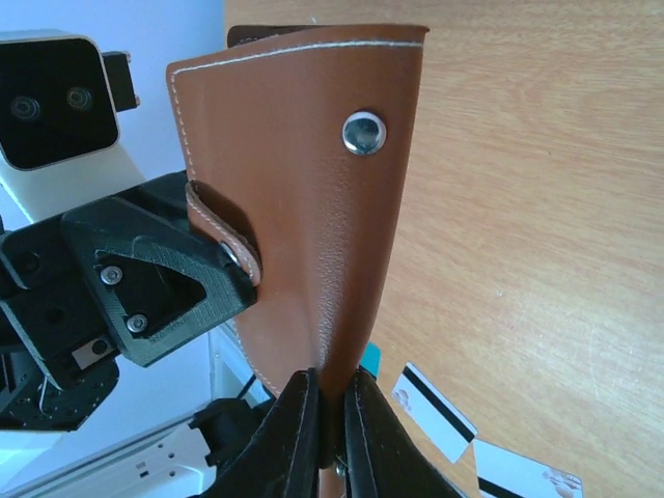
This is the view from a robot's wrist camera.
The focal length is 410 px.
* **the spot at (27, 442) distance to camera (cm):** 25.1
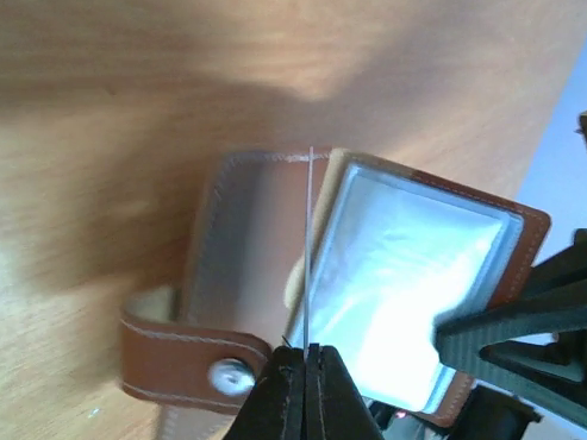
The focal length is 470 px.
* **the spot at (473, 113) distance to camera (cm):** 33.3
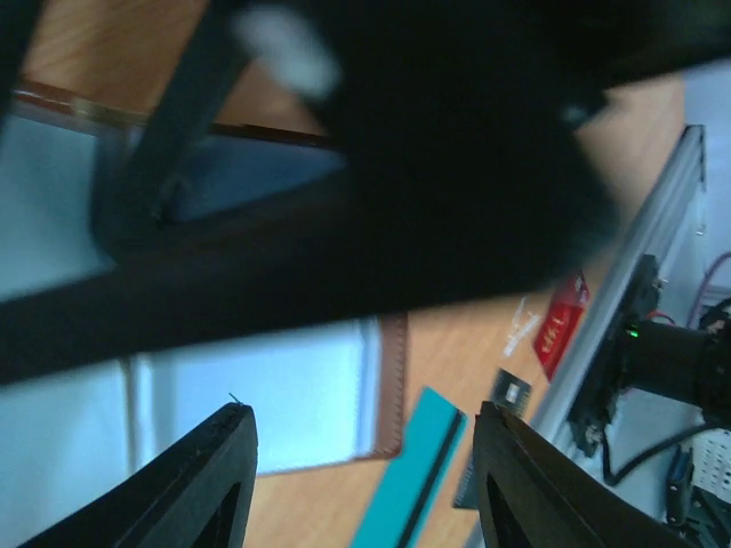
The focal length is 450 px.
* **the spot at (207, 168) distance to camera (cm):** 12.9
